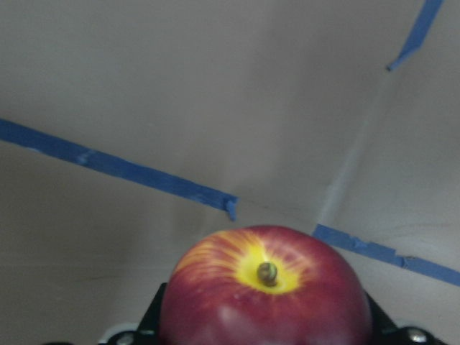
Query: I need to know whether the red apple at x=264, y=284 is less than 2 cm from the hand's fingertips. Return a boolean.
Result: False
